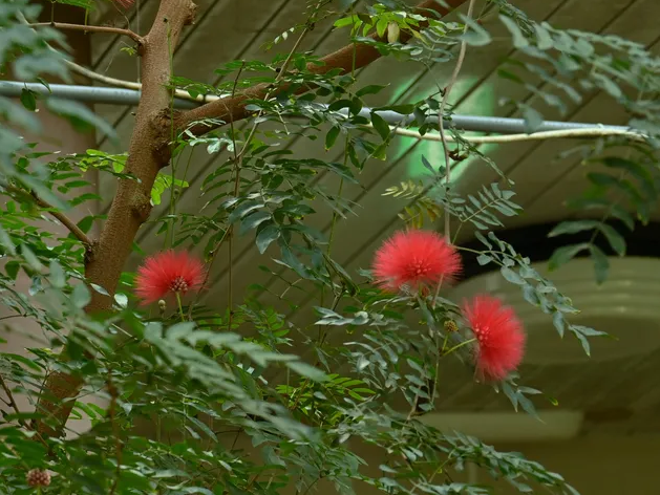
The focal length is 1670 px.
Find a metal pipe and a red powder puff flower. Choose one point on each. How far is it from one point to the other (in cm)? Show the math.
Metal pipe: pixel (391, 116), depth ~ 166.3 cm
Red powder puff flower: pixel (414, 260), depth ~ 125.6 cm
Offset in the image plane ~ 13.3 cm
Depth offset = 166.3 - 125.6 = 40.7 cm
Distance = sqrt(offset in the image plane**2 + depth offset**2) = sqrt(13.3**2 + 40.7**2) = 42.8 cm
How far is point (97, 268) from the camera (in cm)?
139.0
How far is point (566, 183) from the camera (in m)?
2.467
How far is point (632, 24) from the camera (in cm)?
218.8
